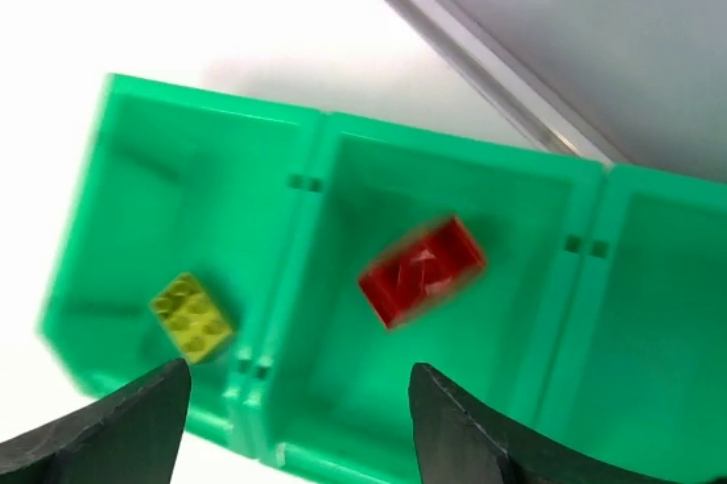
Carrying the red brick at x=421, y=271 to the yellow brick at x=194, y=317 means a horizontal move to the left in the frame.
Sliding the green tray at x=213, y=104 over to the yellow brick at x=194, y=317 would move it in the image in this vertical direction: down.
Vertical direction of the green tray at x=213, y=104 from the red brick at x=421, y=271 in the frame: up
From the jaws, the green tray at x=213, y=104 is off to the left as seen in the photo.
